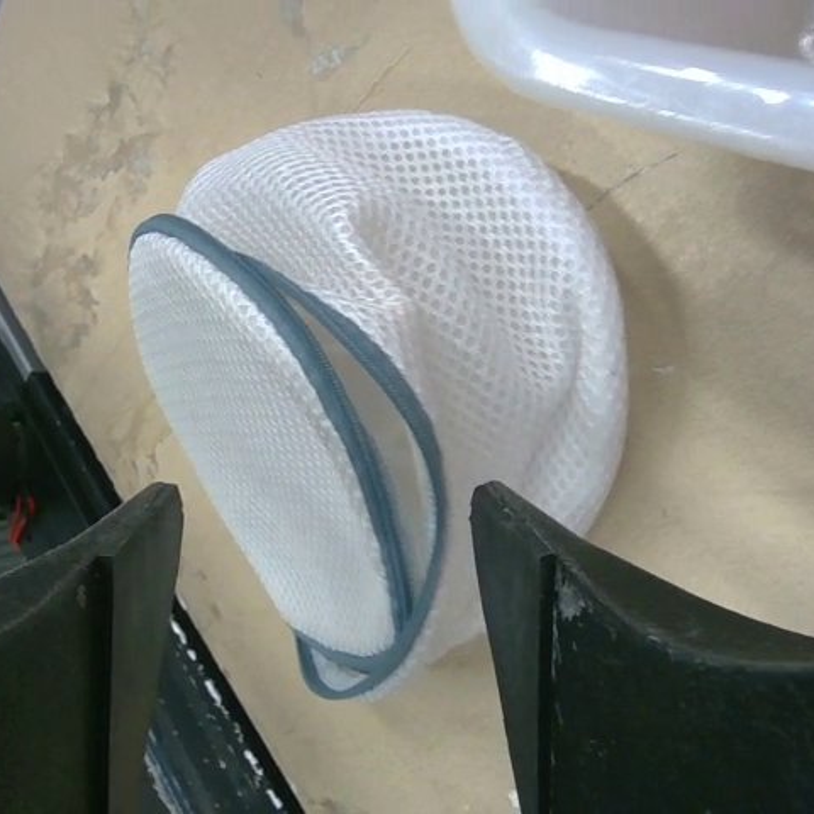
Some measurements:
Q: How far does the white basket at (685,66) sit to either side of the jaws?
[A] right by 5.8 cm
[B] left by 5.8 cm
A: [A] right by 5.8 cm
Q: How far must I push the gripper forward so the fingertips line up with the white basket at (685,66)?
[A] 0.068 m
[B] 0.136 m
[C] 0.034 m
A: [C] 0.034 m
